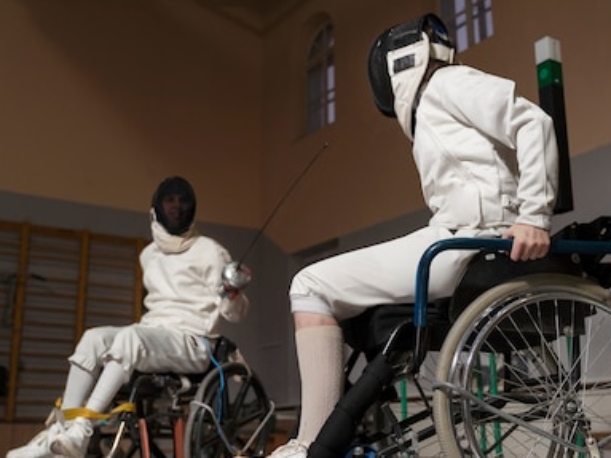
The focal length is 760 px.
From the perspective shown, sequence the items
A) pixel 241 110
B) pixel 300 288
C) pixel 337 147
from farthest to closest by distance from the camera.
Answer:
pixel 241 110, pixel 337 147, pixel 300 288

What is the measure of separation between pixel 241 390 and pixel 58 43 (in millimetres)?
5911

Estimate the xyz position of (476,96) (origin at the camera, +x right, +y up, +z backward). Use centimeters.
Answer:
(38, 29, -167)

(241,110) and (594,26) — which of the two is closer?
(594,26)

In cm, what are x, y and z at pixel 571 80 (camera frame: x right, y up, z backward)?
(188, 105, -532)

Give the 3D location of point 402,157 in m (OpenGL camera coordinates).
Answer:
(0.85, 0.63, -6.63)

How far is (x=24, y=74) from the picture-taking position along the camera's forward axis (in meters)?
7.40

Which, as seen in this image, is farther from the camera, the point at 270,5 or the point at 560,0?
the point at 270,5

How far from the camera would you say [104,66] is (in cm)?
793

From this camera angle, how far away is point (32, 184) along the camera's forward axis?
286 inches

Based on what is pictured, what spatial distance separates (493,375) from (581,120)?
3856 mm

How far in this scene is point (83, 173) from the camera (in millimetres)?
7588

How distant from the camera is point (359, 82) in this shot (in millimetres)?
7408

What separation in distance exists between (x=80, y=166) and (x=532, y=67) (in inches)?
174

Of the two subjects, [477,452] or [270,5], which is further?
[270,5]

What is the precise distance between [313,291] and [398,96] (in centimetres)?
54

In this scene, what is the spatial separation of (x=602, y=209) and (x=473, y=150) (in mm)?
3691

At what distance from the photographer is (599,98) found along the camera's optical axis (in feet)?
16.8

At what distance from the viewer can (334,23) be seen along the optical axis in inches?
316

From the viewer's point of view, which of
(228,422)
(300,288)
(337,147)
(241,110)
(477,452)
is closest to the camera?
(477,452)

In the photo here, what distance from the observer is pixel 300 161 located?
8.13 metres

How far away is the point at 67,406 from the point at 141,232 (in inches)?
208

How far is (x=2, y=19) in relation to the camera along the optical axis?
24.2ft
